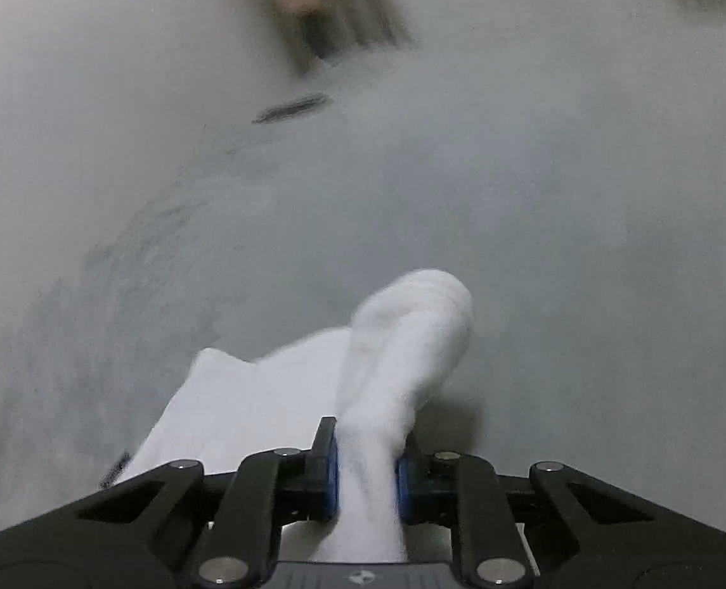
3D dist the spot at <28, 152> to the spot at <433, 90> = 1153 mm
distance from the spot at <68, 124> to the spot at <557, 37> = 1383 mm
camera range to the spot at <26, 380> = 371 mm
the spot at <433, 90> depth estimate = 707 mm
